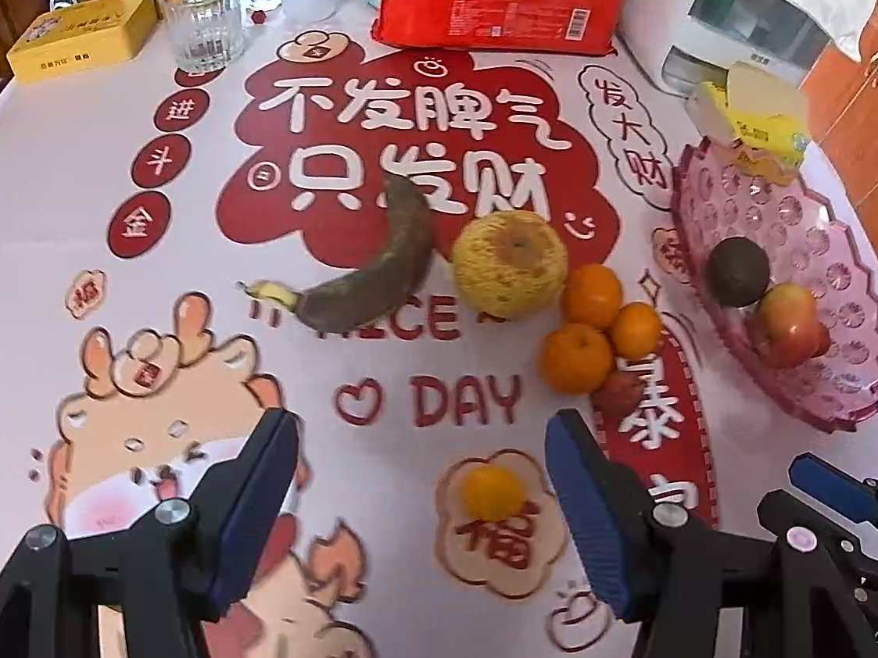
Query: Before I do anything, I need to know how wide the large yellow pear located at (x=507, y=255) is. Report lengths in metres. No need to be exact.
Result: roughly 0.07 metres
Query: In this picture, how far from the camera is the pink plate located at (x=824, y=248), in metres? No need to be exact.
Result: roughly 0.35 metres
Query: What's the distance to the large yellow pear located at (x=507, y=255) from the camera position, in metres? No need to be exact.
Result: roughly 0.28 metres
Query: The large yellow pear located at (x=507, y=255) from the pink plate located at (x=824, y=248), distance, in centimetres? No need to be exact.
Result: roughly 36 centimetres
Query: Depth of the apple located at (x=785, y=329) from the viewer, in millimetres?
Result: roughly 284 millimetres
